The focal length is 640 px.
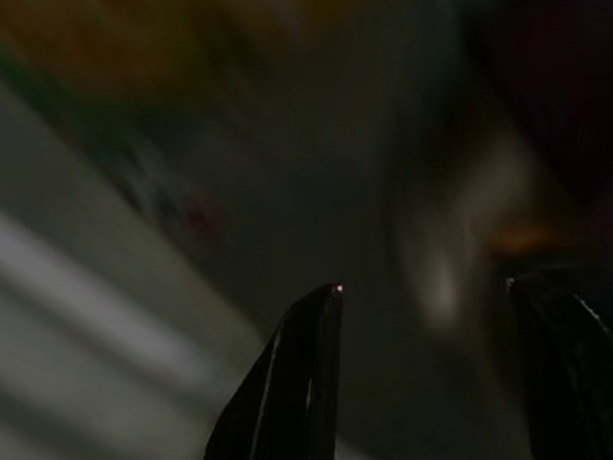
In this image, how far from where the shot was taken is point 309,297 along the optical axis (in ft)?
0.347

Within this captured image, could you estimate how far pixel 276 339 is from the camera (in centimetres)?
9.3

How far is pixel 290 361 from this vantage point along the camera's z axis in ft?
0.285

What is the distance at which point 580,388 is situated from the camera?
0.076 m

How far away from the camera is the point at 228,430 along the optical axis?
78mm
